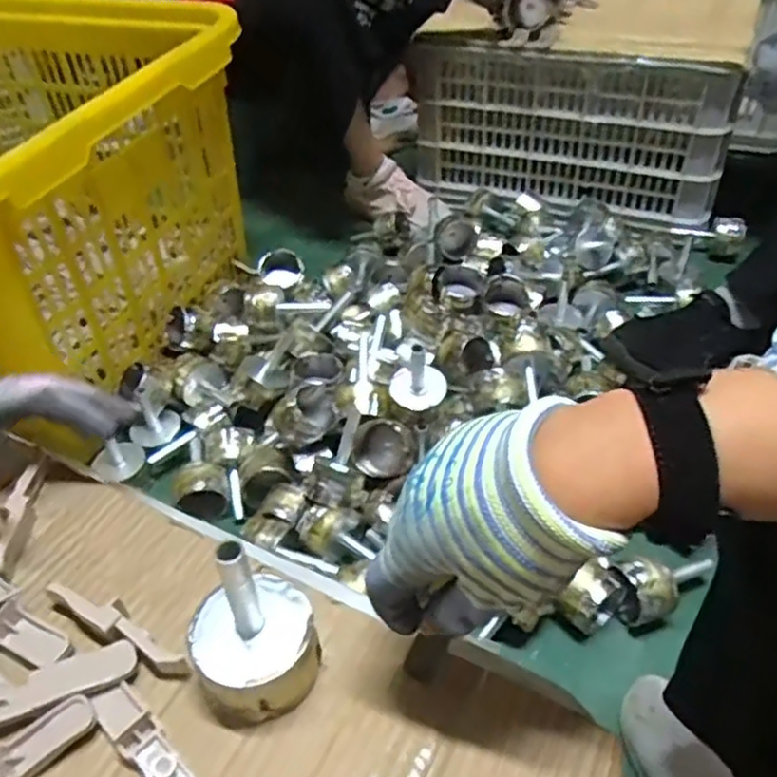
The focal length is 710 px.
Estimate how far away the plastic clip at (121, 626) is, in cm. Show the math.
Endpoints: (58, 583), (179, 677)
Physical size ≈ 8.5 cm
Size in pixels = √((179 − 58)² + (677 − 583)²) = 153 px
Depth = focal length × physical size ÷ size in pixels = 710 × 8.5 ÷ 153 = 39.4 cm
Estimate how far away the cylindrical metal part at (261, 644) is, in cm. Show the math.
Endpoints: (236, 541), (236, 725)
Physical size ≈ 8.9 cm
Size in pixels = 725 − 541 = 184 px
Depth = focal length × physical size ÷ size in pixels = 710 × 8.9 ÷ 184 = 34.3 cm
